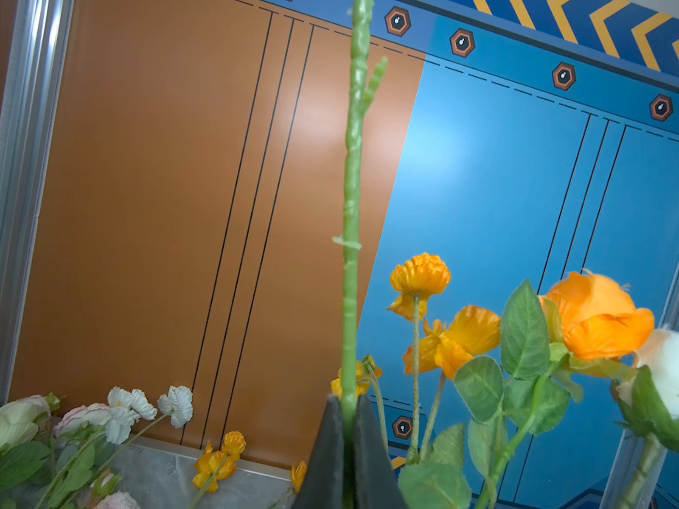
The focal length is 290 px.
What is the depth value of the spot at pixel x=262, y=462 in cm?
The spot at pixel x=262, y=462 sits about 56.5 cm away.

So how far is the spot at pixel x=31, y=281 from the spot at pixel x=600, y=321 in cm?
I get 80.2 cm.

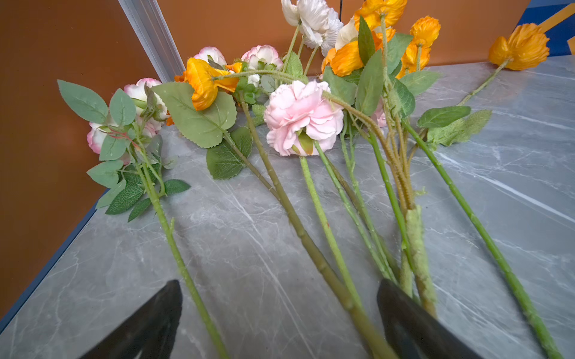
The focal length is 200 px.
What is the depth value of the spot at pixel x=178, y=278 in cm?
The spot at pixel x=178, y=278 sits about 17.0 cm away.

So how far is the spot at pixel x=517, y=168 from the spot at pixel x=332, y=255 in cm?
I get 19.9 cm.

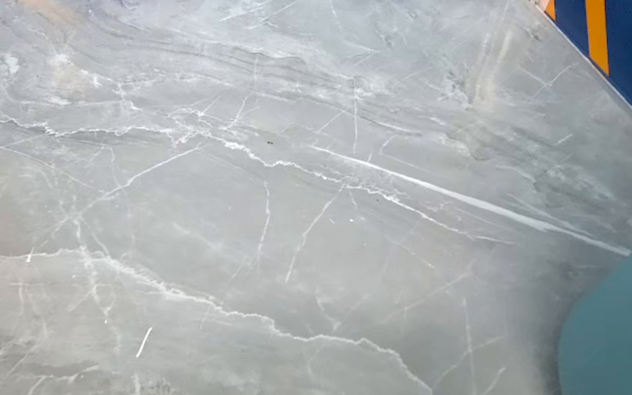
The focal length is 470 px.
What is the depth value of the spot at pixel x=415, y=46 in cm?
The spot at pixel x=415, y=46 sits about 32.6 cm away.

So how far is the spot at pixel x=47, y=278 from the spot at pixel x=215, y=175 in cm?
I get 9.0 cm.

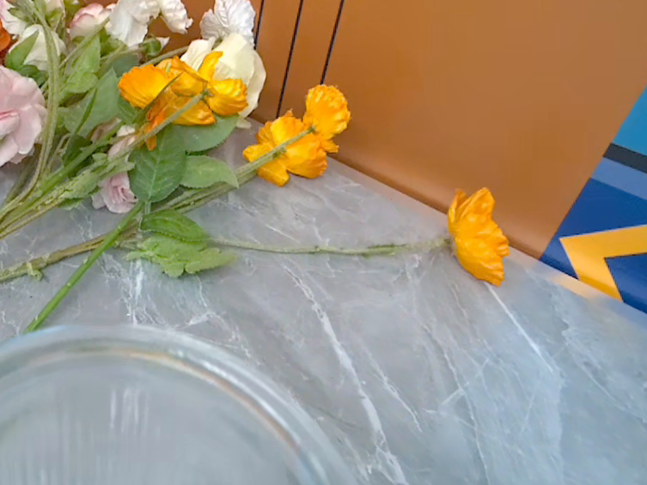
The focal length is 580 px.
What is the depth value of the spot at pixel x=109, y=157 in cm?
The spot at pixel x=109, y=157 sits about 38.7 cm away.

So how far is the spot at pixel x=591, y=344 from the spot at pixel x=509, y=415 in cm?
I get 9.0 cm.

